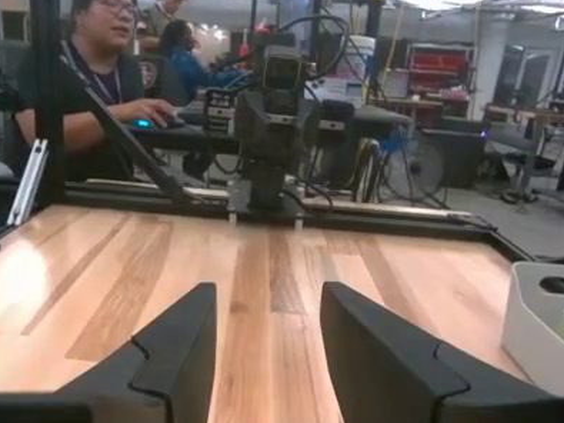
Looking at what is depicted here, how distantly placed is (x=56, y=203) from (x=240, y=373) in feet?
1.676

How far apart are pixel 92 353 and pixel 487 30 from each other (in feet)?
14.875

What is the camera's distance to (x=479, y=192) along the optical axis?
4278mm

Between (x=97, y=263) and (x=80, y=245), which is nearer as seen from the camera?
(x=97, y=263)

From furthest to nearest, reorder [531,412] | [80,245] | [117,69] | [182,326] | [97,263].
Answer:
[117,69]
[80,245]
[97,263]
[182,326]
[531,412]

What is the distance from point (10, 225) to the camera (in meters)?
0.624

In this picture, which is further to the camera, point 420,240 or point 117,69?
point 117,69

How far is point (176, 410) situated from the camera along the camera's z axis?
0.198 feet

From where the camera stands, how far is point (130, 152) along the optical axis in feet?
2.350

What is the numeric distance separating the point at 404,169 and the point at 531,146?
1137mm

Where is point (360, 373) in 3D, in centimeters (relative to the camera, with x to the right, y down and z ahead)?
(1.4, 2.9, 8.4)

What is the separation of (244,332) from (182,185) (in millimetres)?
392

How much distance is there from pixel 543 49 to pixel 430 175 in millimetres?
1453

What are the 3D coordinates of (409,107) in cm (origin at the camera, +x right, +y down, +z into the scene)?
(102.1, -84.5, 394.3)

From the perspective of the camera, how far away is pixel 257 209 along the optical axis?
75.5 cm

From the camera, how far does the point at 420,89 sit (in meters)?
3.927

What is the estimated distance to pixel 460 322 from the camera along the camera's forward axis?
524 mm

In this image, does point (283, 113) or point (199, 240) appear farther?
point (199, 240)

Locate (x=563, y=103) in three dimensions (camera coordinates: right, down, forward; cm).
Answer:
(216.7, -83.7, 387.8)

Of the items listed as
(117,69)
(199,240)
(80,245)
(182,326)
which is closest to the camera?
(182,326)

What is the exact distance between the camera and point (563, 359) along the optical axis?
39.3 cm

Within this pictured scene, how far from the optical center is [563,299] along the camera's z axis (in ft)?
1.643

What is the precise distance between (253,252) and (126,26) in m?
0.774
